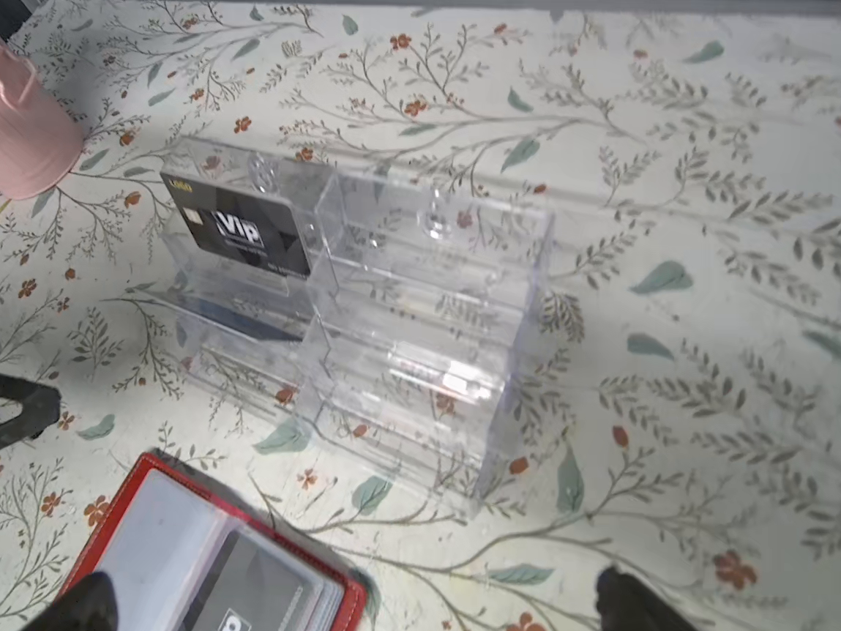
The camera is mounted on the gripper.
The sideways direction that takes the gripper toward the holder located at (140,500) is left.
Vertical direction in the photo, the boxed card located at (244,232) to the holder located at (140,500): down.
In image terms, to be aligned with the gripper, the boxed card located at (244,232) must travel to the right.
